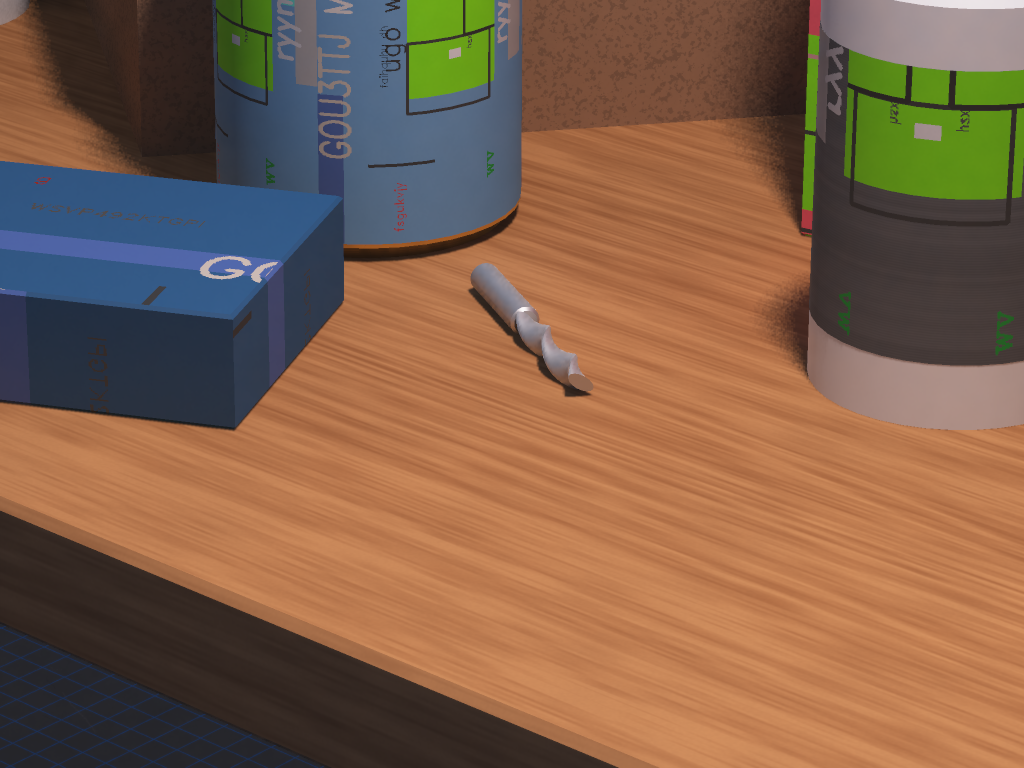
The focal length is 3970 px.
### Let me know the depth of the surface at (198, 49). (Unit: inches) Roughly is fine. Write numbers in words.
thirty-nine inches

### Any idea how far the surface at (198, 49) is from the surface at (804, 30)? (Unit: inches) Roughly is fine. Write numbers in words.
six inches

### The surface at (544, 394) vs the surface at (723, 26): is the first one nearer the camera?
yes

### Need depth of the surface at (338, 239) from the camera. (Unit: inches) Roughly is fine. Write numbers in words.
thirty-six inches

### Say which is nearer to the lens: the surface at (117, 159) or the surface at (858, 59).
the surface at (858, 59)

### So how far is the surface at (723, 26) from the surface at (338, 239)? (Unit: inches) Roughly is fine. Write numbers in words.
six inches

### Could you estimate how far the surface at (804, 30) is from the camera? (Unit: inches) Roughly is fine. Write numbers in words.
forty inches

